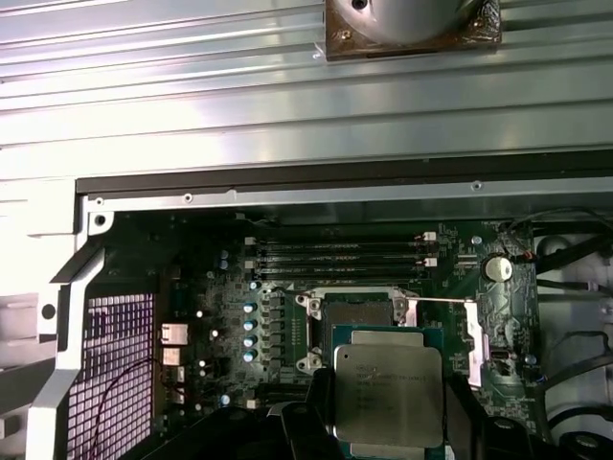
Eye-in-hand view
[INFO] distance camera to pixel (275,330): 0.324 meters
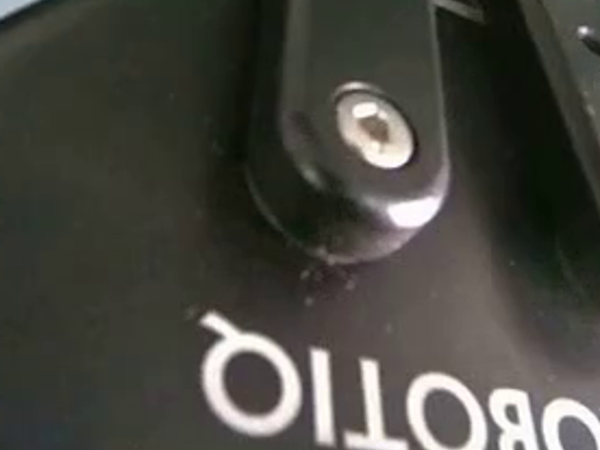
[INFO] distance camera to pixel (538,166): 0.091 meters
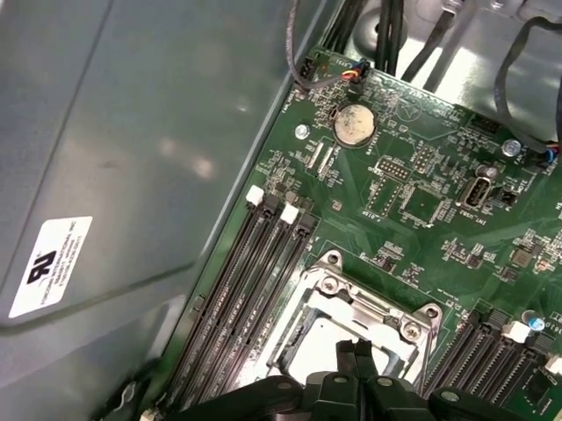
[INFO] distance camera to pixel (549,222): 0.159 meters
